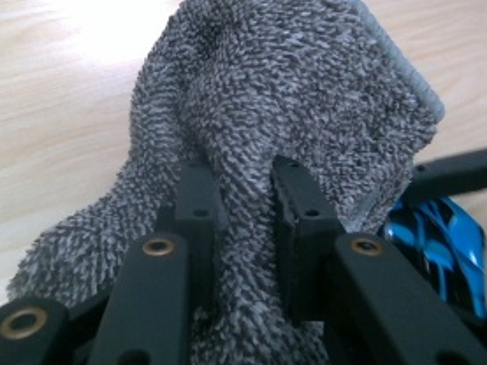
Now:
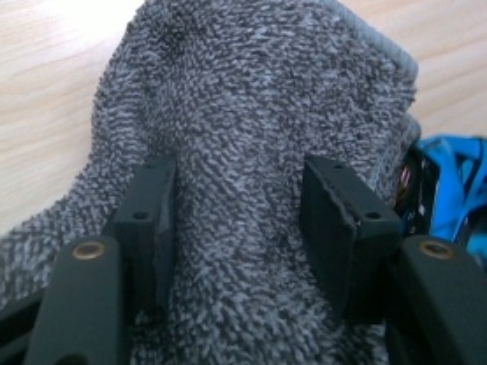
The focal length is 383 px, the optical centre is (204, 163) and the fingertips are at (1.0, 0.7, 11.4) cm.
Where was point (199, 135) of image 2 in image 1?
[219, 132]
